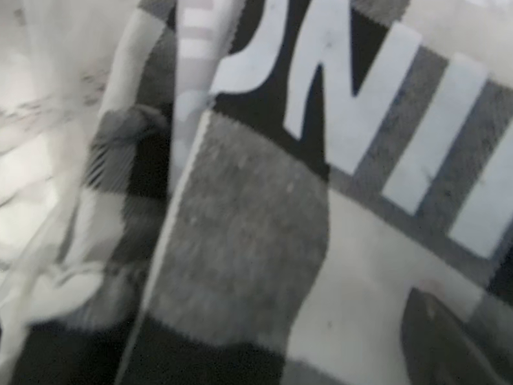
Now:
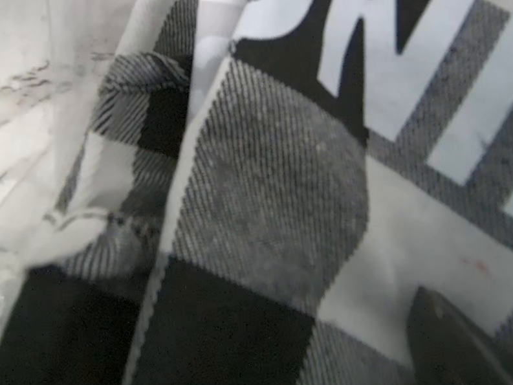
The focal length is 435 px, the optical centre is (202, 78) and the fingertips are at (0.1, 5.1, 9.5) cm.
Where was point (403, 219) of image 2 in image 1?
[364, 243]
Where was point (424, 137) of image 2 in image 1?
[379, 171]
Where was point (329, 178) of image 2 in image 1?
[297, 217]
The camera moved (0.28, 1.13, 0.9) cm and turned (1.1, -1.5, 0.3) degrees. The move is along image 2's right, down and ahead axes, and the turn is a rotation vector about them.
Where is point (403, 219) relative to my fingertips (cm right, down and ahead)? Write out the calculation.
In image 1: (364, 243)
Lens distortion: small, but non-square pixels can throw off triangulation
Depth ≈ 9.7 cm
Right of the camera ≈ 4.5 cm
Down from the camera ≈ 2.9 cm
Offset = (right, down, depth) - fingertips = (4.5, 2.9, 9.7) - (0.1, 5.1, 9.5) = (4.4, -2.2, 0.2) cm
Would closing now pinch that exact spot? no
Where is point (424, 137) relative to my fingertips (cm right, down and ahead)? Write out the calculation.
In image 1: (379, 171)
Lens distortion: small
Corrected for the turn = (379, 171) rotated by (-1.1, 1.5, -0.3) degrees = (394, 180)
Disparity in y = 180 - 137 = 43 px
Pixels from centre = 180 - 78 = 102 px
Depth = (focal length · move down - pixels from centre · move ahead) / disparity = (435 · 1.13 - 102 · 0.9) / 43 = (491.55 - 91.8) / 43 = 399.75 / 43 = 9.3 cm
Right of the camera = (x - centre x) · depth / focal length = (424 - 202) · 9.3 / 435 = 4.7 cm
Down from the camera = (y - centre y) · depth / focal length = (137 - 78) · 9.3 / 435 = 1.3 cm
Offset = (right, down, depth) - fingertips = (4.7, 1.3, 9.3) - (0.1, 5.1, 9.5) = (4.6, -3.8, -0.2) cm
Would closing now pinch that exact spot? no
